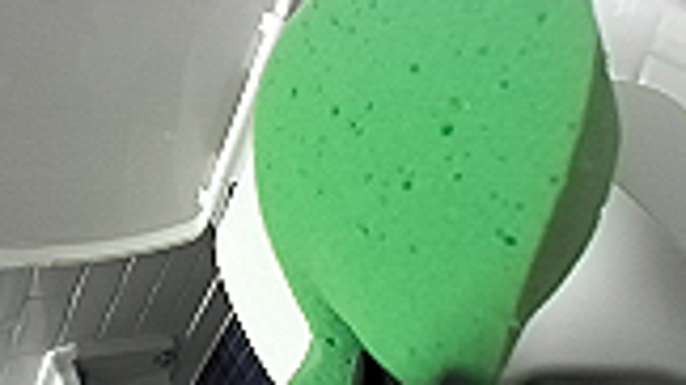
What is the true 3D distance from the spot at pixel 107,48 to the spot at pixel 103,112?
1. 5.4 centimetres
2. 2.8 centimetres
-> 1.
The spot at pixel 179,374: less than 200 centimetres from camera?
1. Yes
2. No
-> 1.
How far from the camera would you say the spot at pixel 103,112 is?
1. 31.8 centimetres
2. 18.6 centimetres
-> 1.
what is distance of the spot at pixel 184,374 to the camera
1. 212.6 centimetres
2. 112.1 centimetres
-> 2.
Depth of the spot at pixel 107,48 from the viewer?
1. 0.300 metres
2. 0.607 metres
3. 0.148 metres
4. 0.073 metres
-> 1.
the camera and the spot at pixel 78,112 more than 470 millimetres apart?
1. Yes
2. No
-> 2.
